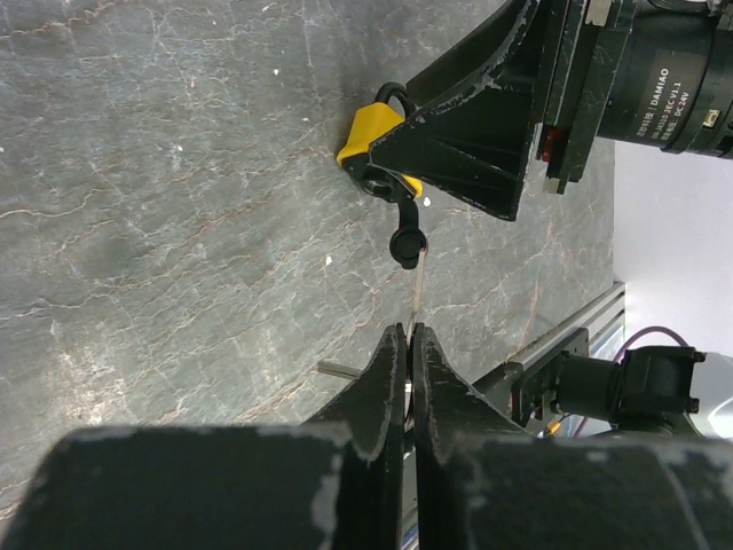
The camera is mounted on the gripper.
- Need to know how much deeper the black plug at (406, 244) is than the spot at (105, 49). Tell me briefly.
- My estimate is 8.8 centimeters.
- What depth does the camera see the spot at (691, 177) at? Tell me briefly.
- 63.6 centimeters or so.
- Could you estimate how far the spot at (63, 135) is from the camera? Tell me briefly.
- The camera is 17.8 centimeters from the spot at (63, 135).
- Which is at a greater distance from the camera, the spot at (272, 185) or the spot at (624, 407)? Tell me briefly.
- The spot at (624, 407), by depth.
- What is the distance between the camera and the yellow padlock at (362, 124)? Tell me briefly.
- About 27.0 centimeters.
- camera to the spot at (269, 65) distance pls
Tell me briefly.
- Estimated at 23.6 centimeters.
